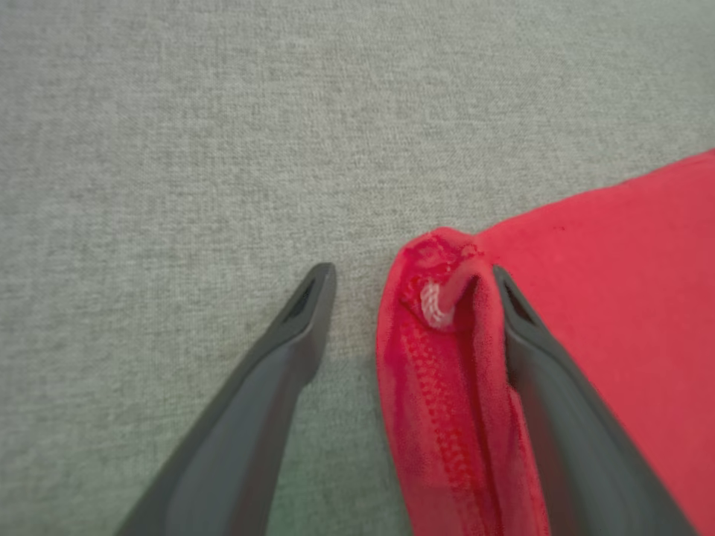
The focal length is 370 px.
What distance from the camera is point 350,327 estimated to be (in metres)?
0.100

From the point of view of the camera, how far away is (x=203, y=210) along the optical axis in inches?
4.17

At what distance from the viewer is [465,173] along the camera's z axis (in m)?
0.118

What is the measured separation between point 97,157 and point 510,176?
128 mm

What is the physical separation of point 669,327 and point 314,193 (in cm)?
12.2

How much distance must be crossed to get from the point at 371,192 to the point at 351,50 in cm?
5.9

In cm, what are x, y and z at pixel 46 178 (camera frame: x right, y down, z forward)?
(-8.5, -2.5, 10.5)

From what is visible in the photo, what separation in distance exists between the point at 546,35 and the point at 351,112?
0.102 m

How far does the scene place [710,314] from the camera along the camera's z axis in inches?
4.31

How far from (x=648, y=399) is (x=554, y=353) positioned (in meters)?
0.059

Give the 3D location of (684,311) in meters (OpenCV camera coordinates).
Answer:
(0.110, 0.015, 0.109)

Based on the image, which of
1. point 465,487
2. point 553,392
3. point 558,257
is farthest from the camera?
point 558,257

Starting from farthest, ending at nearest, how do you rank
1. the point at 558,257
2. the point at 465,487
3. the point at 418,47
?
the point at 418,47 > the point at 558,257 > the point at 465,487

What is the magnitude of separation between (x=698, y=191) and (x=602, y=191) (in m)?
0.047

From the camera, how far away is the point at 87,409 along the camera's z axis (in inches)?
3.53

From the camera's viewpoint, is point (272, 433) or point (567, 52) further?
point (567, 52)

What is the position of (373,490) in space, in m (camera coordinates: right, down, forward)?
(0.004, 0.055, 0.090)

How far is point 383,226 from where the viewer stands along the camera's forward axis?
110mm

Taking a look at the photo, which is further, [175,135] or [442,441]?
[175,135]

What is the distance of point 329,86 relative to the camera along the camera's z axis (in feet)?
0.406

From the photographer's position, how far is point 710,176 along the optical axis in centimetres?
12.9

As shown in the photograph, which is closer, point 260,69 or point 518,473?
point 518,473

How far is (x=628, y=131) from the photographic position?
0.134 meters
